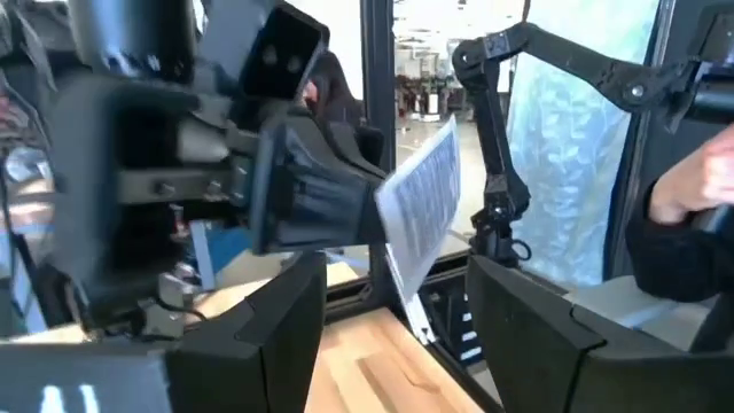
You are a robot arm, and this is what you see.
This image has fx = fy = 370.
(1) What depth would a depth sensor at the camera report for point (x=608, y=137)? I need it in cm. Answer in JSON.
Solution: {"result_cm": 179.4}
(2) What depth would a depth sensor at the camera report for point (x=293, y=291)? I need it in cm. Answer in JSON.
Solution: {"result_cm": 7.8}
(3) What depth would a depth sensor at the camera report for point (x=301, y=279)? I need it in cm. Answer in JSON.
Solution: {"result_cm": 8.6}
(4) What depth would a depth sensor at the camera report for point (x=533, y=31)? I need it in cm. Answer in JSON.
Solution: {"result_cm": 61.4}
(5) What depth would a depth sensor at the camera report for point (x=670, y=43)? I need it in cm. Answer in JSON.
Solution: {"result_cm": 145.9}
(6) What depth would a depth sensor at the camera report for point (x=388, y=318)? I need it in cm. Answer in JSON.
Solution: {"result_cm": 63.3}
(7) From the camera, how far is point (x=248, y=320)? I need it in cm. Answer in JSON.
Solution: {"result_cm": 6.5}
